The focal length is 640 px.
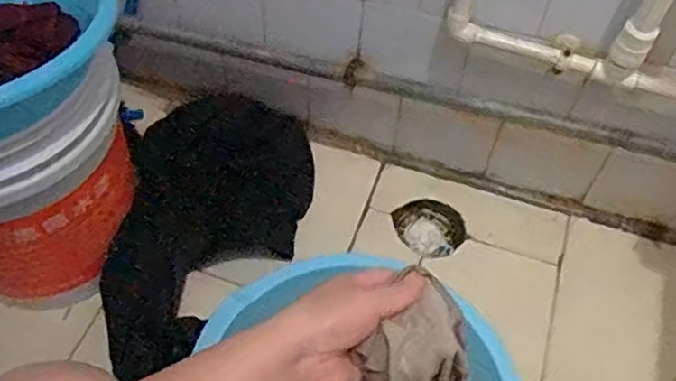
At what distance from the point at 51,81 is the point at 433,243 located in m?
0.63

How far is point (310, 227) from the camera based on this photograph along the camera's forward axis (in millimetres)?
991

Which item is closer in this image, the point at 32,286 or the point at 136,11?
the point at 32,286

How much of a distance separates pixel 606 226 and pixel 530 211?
11.0 cm

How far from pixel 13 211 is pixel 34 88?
0.578 feet

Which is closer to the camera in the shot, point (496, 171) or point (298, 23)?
point (298, 23)

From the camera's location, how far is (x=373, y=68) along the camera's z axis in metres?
0.92

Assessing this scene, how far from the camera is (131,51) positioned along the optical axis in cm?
100.0

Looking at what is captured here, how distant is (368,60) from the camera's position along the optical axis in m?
0.92

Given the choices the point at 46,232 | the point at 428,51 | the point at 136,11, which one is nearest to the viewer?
the point at 46,232

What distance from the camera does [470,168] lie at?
1043 millimetres

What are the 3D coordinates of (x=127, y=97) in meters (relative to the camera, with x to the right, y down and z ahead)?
(-0.353, -0.155, 1.048)

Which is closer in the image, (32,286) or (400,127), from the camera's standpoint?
(32,286)

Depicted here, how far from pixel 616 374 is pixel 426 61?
486 millimetres

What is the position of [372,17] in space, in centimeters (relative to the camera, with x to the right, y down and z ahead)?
(4.6, -23.6, 87.2)

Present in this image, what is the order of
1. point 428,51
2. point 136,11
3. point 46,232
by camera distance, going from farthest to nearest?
1. point 136,11
2. point 428,51
3. point 46,232

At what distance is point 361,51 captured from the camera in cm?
90.7

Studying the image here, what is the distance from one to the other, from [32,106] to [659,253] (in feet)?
2.87

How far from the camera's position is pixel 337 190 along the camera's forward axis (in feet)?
3.35

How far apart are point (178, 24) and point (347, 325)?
0.70 m

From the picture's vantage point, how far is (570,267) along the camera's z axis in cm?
97.6

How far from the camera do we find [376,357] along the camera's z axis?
0.44 m

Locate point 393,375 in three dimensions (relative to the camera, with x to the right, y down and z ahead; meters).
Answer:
(0.037, 0.123, 0.440)
